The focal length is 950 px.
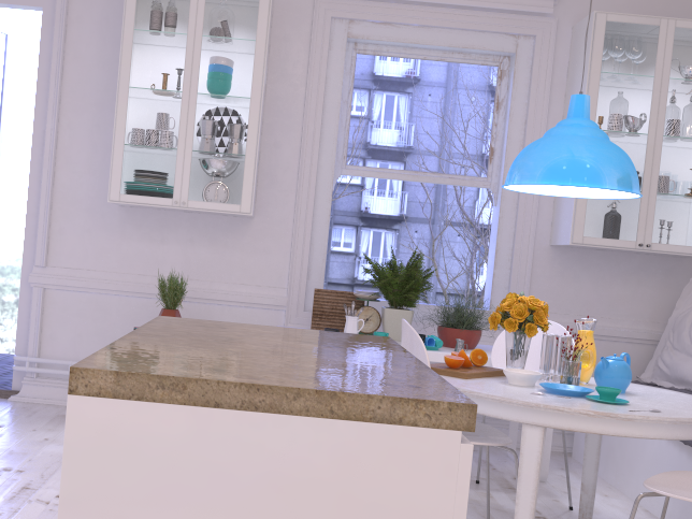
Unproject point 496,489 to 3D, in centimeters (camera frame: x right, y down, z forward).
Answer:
(73, 111, 466)

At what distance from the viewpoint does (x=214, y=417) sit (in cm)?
150

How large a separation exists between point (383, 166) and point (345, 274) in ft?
10.8

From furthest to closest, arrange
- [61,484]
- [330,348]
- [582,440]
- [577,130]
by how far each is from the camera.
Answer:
[582,440] > [577,130] > [330,348] > [61,484]

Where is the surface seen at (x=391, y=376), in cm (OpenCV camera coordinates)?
(8, 22, 178)

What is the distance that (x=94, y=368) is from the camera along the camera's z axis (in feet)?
4.91

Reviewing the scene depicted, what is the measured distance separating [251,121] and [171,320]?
298 centimetres

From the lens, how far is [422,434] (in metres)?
1.53

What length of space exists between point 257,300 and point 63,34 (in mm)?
1965

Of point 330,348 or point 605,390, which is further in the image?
point 605,390

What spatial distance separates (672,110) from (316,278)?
2229 mm

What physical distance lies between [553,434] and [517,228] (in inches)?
50.2

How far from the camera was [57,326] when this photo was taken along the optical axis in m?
5.67

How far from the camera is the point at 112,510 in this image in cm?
149

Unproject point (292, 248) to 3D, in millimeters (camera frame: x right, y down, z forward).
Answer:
(-323, -64, 5753)

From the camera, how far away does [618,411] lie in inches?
127

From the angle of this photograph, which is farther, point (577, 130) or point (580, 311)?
point (580, 311)

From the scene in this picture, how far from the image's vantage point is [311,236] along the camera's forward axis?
581cm

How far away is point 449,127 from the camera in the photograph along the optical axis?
5982 mm

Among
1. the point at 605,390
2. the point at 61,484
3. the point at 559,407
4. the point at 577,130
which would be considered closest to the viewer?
the point at 61,484

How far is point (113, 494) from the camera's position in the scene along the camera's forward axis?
1.49 metres

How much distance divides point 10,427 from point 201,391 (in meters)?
3.75

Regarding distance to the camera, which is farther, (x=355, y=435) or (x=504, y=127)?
(x=504, y=127)
